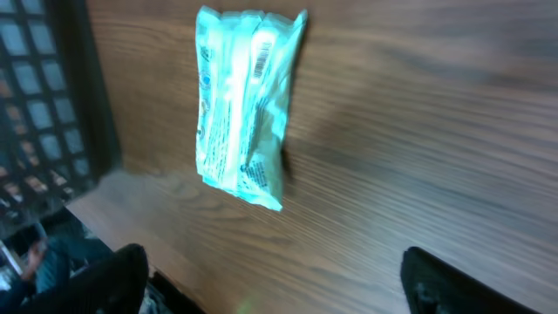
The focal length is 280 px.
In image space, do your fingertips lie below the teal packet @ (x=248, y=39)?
Yes

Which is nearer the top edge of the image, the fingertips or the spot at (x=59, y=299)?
The fingertips

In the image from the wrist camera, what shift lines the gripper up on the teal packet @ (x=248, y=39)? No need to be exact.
Left: 2 cm and up: 6 cm

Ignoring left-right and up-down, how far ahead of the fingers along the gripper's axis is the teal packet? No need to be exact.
11 cm

